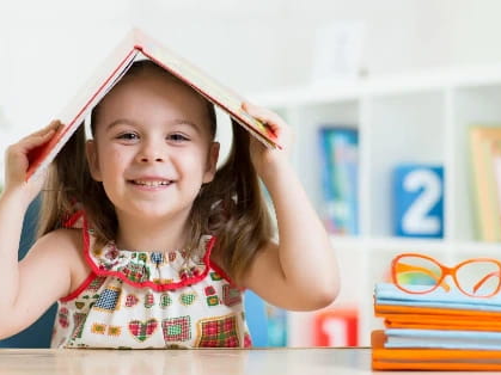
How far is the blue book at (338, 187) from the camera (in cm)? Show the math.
Opposite edges: (338, 126), (338, 233)
Physical size ≈ 26.2 cm
Size in the image = 233 − 126 = 107 px
Focal length ≈ 1410 px
Depth = focal length × physical size ÷ size in the image = 1410 × 26.2 ÷ 107 = 345.3 cm
